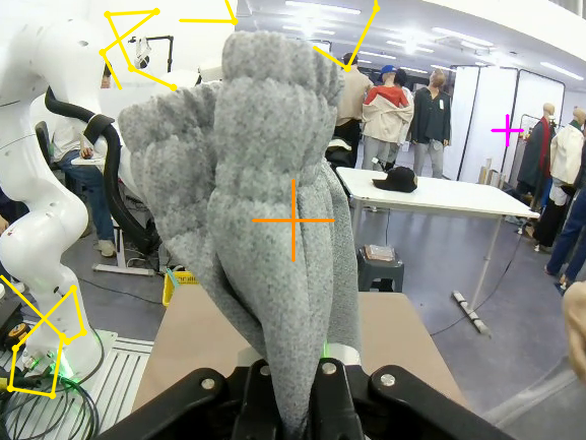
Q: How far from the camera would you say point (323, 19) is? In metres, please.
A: It's about 5.38 m away.
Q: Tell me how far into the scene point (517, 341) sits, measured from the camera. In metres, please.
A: Looks like 2.00 m.
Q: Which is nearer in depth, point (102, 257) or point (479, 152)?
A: It looks like point (102, 257) is nearer.
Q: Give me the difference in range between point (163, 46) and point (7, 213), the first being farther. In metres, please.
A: Something like 0.43 m.
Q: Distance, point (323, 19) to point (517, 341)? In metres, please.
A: Roughly 5.36 m.
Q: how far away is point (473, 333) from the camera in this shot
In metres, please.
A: About 2.11 m from the camera.
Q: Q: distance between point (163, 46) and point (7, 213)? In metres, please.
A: It's about 1.58 m.
